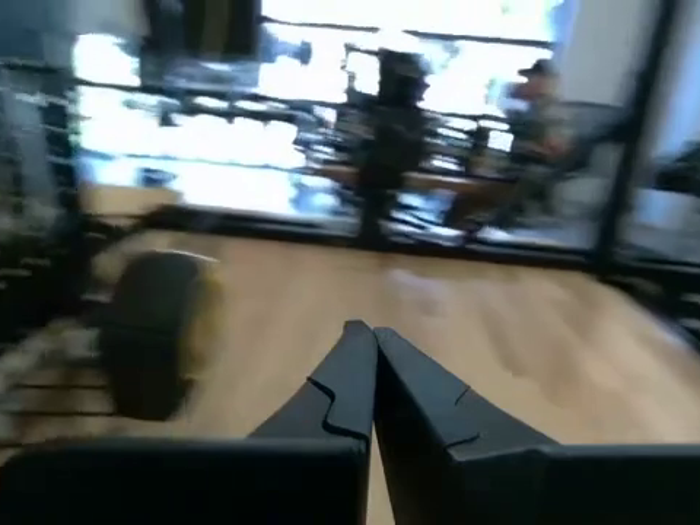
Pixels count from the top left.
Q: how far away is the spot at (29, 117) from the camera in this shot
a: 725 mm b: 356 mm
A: b
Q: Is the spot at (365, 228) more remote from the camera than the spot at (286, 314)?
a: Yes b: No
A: a
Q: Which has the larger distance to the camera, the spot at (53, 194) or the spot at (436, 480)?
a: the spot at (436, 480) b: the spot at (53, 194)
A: b
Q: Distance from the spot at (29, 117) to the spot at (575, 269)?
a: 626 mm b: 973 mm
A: a
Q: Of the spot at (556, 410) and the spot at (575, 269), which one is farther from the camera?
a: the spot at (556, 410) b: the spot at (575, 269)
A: b
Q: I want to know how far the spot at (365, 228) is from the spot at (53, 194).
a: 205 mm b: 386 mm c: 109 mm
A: b
